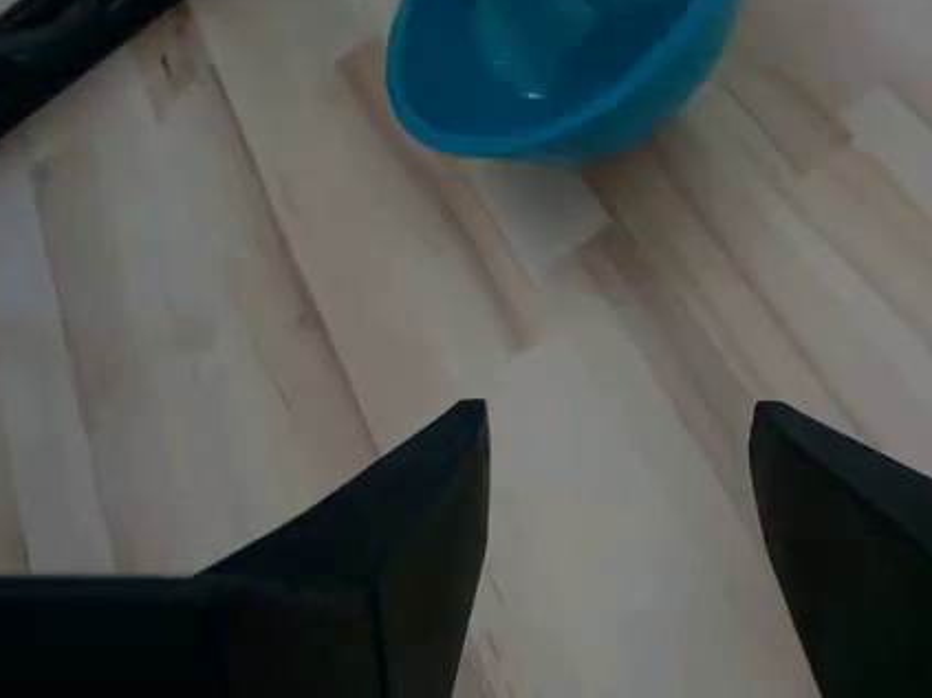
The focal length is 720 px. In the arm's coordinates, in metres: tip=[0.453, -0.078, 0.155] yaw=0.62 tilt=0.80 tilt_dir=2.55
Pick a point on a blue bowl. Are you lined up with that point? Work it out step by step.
Blue bowl: pixel (560, 20)
Where the gripper would land if lowered straight down: (732, 514)
Offset right in the picture: about -0.052 m
Offset up in the picture: about 0.206 m
Picture right, in the arm's axes = (cos(yaw), sin(yaw)) = (cos(0.62), sin(0.62)) = (0.814, 0.581)
Picture up, in the arm's axes = (-sin(yaw), cos(yaw)) = (-0.581, 0.814)
Move = offset right * picture right + offset up * picture up = -0.052 * (0.814, 0.581) + 0.206 * (-0.581, 0.814) = (-0.162, 0.137) m
Goal = tip + move = (0.453, -0.078) + (-0.162, 0.137) = (0.291, 0.059) m
Distance to move = sqrt((-0.162)^2 + 0.137^2) = 0.212 m
Lined up (within 0.02 m)? 0.212 >= 0.02, so no
